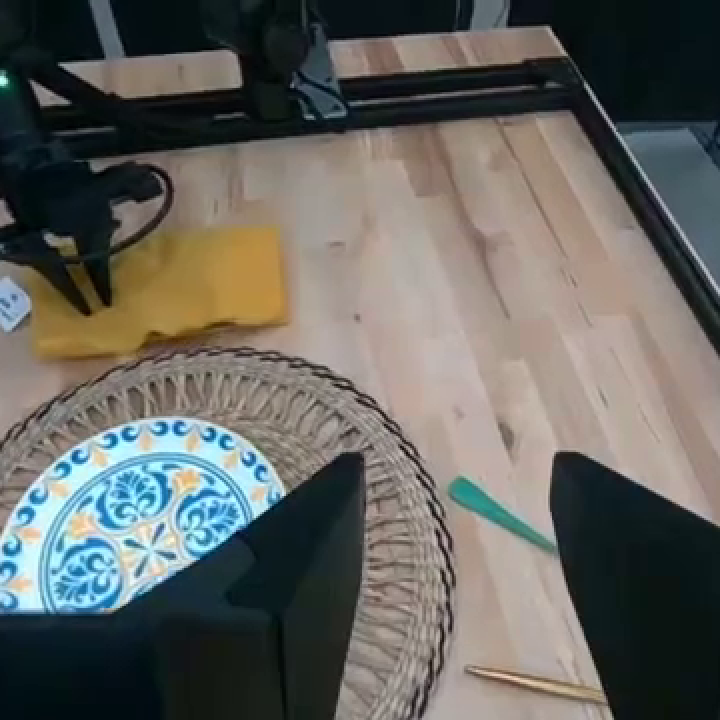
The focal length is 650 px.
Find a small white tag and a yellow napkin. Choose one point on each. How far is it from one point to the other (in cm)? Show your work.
Small white tag: pixel (7, 303), depth ≈ 59.1 cm
Yellow napkin: pixel (199, 279), depth ≈ 59.9 cm
Gap across the image ≈ 17.6 cm
Depth gap = 59.9 - 59.1 = 0.8 cm
Straight-line distance = √(gap across the image² + depth gap²) = √(17.6² + 0.8²) = 17.6 cm
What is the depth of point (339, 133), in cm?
75.4
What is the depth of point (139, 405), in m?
0.535
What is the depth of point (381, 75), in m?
0.795
